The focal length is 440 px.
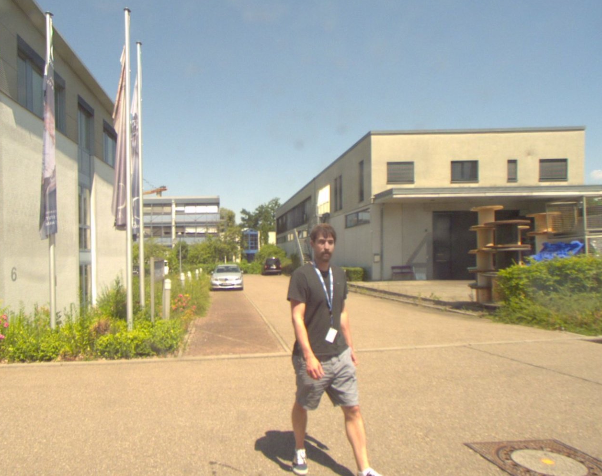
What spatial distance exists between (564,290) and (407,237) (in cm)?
1742

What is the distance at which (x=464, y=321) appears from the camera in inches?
473

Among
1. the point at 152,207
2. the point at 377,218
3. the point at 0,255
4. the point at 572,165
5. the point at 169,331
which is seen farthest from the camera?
the point at 152,207

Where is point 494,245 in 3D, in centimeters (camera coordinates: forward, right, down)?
(1375, 511, 26)

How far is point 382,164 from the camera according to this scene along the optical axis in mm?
28505

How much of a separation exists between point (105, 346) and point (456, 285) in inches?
796

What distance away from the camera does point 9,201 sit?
1042 cm

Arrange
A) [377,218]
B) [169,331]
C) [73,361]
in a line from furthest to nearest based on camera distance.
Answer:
1. [377,218]
2. [169,331]
3. [73,361]

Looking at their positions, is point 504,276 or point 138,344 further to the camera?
point 504,276

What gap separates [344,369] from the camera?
10.8ft

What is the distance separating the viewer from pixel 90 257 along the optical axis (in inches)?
667

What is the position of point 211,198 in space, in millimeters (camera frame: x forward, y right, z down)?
(58523, -12615, -5397)

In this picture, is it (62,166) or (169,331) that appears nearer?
(169,331)

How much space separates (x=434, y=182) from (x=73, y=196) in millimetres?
21345

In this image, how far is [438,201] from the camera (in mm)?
27664

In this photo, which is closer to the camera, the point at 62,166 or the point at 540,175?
the point at 62,166

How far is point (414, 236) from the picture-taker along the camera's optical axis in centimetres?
2872

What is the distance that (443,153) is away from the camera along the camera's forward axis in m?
29.2

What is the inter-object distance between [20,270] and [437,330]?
10.9m

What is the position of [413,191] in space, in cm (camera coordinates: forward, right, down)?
(2560, 553, -237)

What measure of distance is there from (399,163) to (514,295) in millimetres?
18346

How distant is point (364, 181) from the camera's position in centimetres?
3056

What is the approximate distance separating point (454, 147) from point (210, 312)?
20.9 metres
